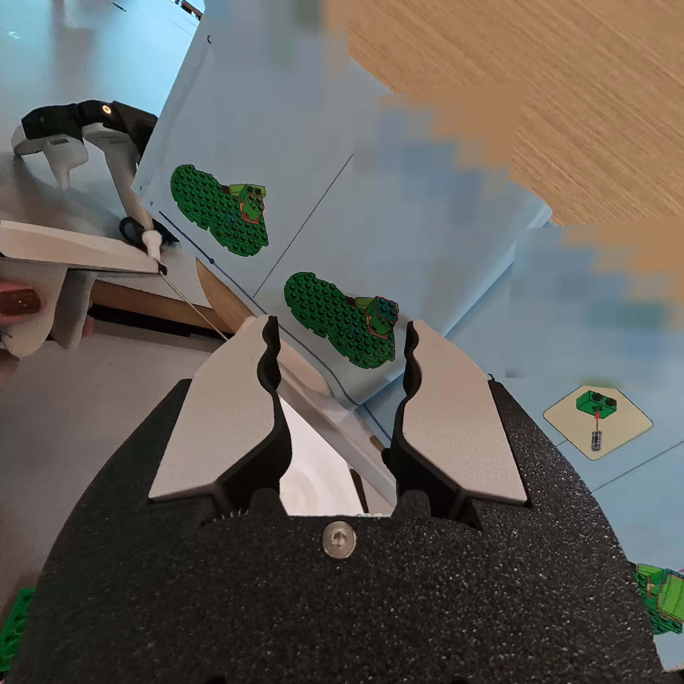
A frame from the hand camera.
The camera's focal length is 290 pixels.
- viewer distance to the wooden table located at 555,92 (mm): 108
- the spot at pixel 680,584 depth (from camera) (mm): 135
- d(the wooden table located at 555,92, the spot at pixel 53,55) (mm): 780
